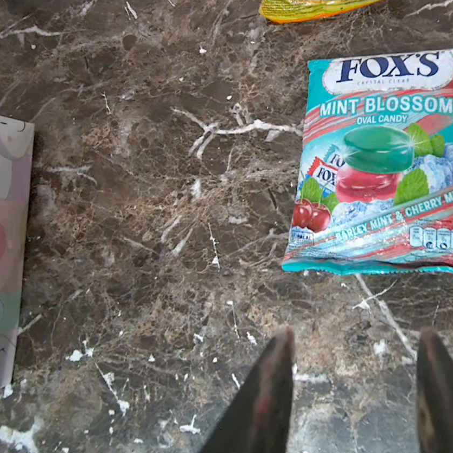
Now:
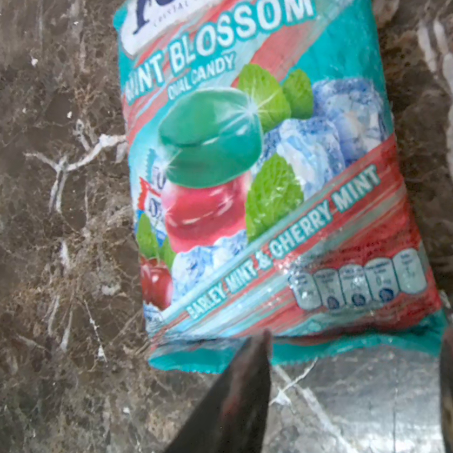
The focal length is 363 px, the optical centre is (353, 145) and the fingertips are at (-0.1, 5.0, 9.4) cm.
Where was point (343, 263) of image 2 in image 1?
[441, 227]
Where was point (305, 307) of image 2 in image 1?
[413, 245]
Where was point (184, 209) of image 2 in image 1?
[355, 180]
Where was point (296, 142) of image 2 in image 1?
[431, 166]
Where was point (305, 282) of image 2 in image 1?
[417, 232]
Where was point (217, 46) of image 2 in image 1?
[398, 108]
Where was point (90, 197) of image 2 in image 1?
[234, 155]
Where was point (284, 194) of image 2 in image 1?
[419, 187]
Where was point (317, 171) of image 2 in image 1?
[438, 182]
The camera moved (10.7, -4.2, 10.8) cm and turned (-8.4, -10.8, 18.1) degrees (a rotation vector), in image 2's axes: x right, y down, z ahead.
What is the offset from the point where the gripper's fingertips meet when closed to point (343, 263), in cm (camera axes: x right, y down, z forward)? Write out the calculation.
In image 1: (441, 227)
Lens distortion: small
Without the rotation = (441, 227) rotated by (8.4, 10.8, -18.1) degrees = (529, 133)
Disparity in x = 529 - 343 = 186 px
Pixels from centre = 529 - 353 = 176 px
Depth = (focal length × move right - pixels from centre × move ahead) / disparity = (363 × 10.7 - 176 × 10.8) / 186 = (3884.1 - 1900.8) / 186 = 1983.3 / 186 = 10.7 cm
Right of the camera ≈ -0.3 cm
Down from the camera ≈ 3.2 cm
From the fingertips = (right, down, depth) - fingertips = (-0.3, 3.2, 10.7) - (-0.1, 5.0, 9.4) = (-0.2, -1.8, 1.3) cm
Would closing now pinch that exact spot? no
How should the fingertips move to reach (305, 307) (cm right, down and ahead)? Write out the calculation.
In image 1: (413, 245)
Lens distortion: small
Without the rotation = (413, 245) rotated by (8.4, 10.8, -18.1) degrees = (504, 159)
Disparity in x = 504 - 305 = 199 px
Pixels from centre = 504 - 353 = 151 px
Depth = (focal length × move right - pixels from centre × move ahead) / disparity = (363 × 10.7 - 151 × 10.8) / 199 = (3884.1 - 1630.8) / 199 = 2253.3 / 199 = 11.3 cm
Right of the camera ≈ -1.5 cm
Down from the camera ≈ 4.7 cm
From the fingertips = (right, down, depth) - fingertips = (-1.5, 4.7, 11.3) - (-0.1, 5.0, 9.4) = (-1.4, -0.3, 1.9) cm
Would closing now pinch that exact spot? no
